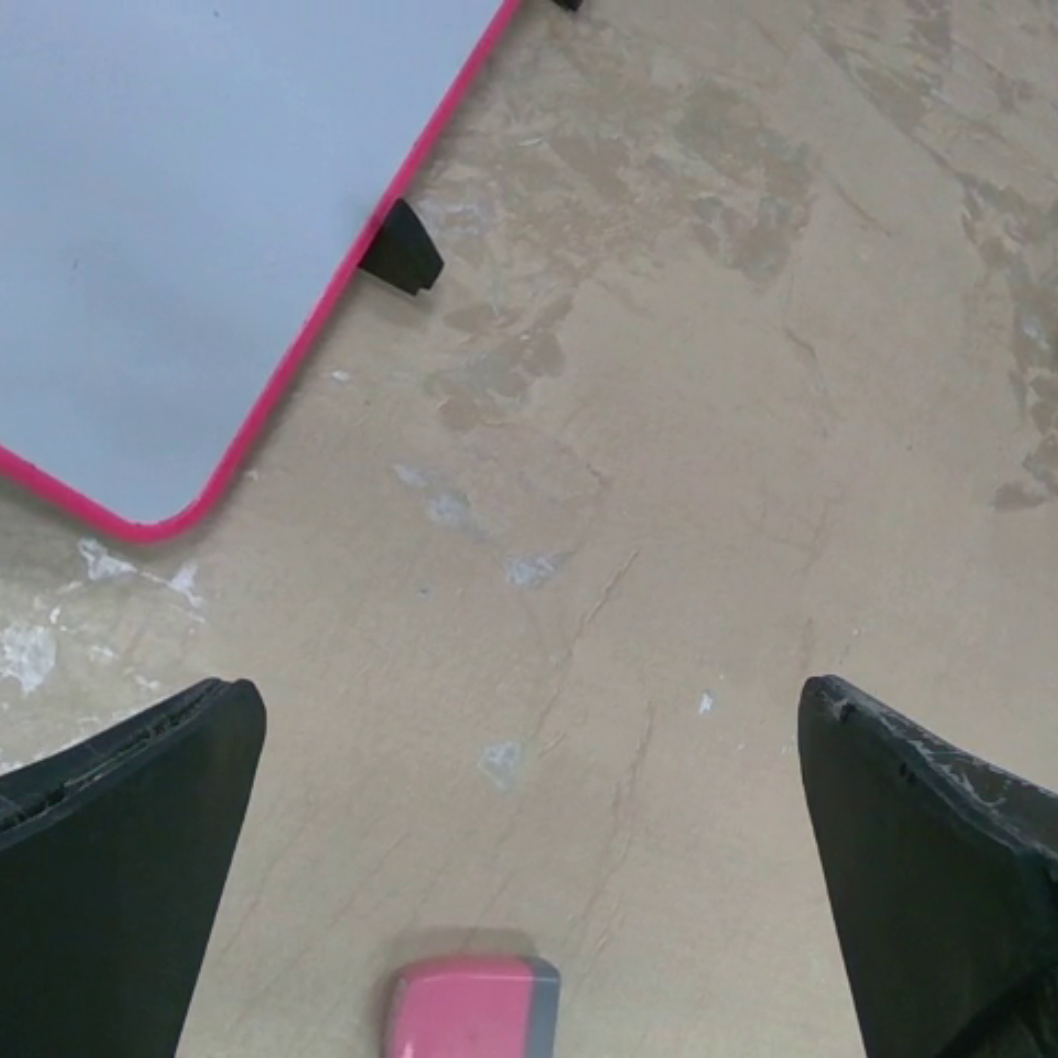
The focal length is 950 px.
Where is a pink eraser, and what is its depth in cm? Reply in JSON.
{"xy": [472, 1001], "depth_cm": 29.7}
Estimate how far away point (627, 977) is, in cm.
33.9
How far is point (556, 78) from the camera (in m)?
0.388
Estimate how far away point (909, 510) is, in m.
0.421
